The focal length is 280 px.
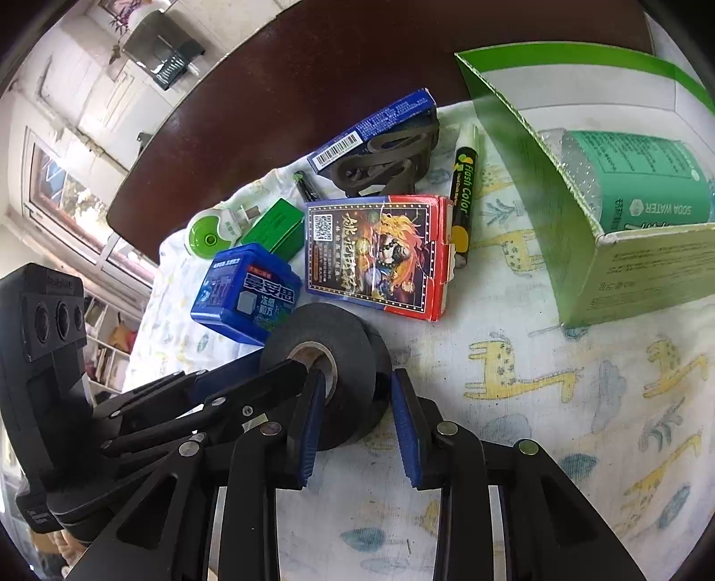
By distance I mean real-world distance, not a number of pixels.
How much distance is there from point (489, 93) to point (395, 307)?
134mm

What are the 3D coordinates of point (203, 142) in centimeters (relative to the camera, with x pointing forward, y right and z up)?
(24.1, -17.6, 18.8)

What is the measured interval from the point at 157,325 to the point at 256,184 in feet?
0.842

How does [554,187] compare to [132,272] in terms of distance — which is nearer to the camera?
[554,187]

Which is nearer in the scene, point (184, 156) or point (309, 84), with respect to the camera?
point (309, 84)

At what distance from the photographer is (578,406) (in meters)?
0.084

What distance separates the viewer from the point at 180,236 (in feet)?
1.220

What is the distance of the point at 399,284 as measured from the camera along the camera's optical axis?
5.22 inches

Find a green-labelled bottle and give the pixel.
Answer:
[644, 183]

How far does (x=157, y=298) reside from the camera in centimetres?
39.1

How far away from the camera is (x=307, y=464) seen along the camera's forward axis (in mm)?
73

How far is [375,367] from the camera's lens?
11.2 centimetres

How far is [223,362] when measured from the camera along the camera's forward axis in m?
0.210

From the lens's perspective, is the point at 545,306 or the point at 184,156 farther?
the point at 184,156

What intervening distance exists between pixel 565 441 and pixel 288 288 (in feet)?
0.601

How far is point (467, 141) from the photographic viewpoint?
0.542 feet

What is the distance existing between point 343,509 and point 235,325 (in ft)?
0.391

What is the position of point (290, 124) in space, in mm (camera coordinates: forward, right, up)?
(228, -65, 181)
